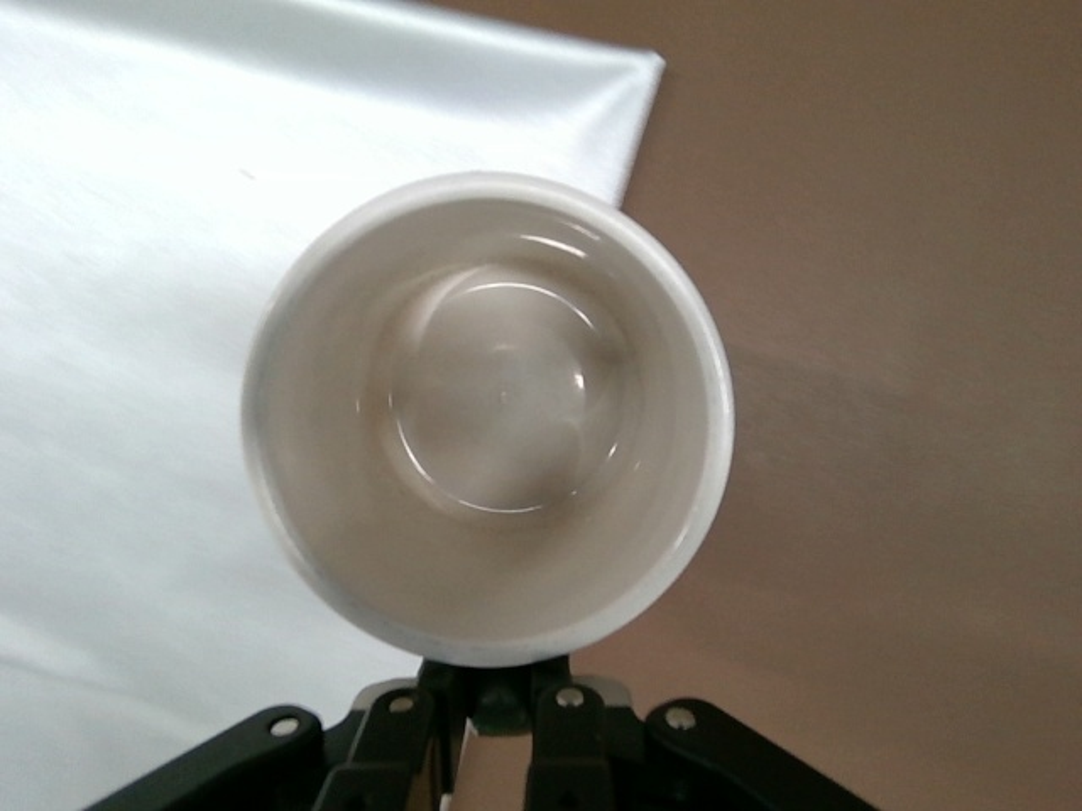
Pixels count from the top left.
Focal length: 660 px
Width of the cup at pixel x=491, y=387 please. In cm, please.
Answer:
About 9.9 centimetres.
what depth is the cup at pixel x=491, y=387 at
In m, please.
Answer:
It's 0.196 metres away.
